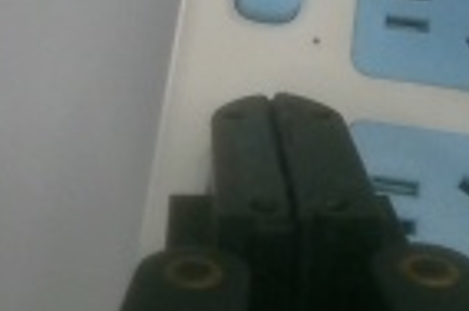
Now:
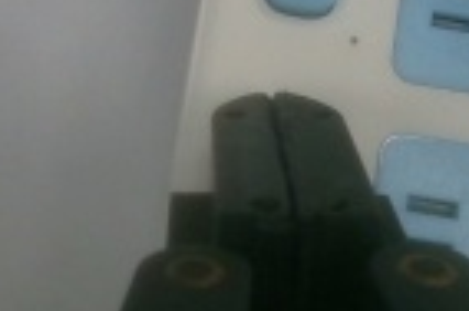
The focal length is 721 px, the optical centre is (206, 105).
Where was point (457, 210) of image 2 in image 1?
[418, 189]
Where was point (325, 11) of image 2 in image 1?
[289, 17]
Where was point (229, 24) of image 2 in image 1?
[204, 31]
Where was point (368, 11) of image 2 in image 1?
[328, 16]
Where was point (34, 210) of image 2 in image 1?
[29, 223]
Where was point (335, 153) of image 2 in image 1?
on the gripper
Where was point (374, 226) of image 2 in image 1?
on the gripper
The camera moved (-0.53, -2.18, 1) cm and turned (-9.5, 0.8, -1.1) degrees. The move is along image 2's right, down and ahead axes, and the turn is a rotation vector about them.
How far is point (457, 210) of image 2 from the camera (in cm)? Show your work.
In image 1: (418, 189)
Lens distortion: small
Corrected for the turn = (418, 189) rotated by (9.5, -0.8, 1.1) degrees = (405, 73)
Disparity in y = 73 − 210 = -137 px
Pixels from centre = 73 − 105 = -32 px
Depth = (focal length × move down − pixels from centre × move ahead) ÷ disparity = (721 × (-2.18) − (-32) × 1) ÷ (-137) = (-1571.78 − (-32)) ÷ (-137) = -1539.78 ÷ (-137) = 11.2 cm
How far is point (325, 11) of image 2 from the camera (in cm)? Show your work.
In image 1: (289, 17)
Lens distortion: small
Corrected for the turn = (289, 17) rotated by (9.5, -0.8, 1.1) degrees = (284, -106)
Disparity in y = -106 − 11 = -117 px
Pixels from centre = -106 − 105 = -211 px
Depth = (focal length × move down − pixels from centre × move ahead) ÷ disparity = (721 × (-2.18) − (-211) × 1) ÷ (-117) = (-1571.78 − (-211)) ÷ (-117) = -1360.78 ÷ (-117) = 11.6 cm
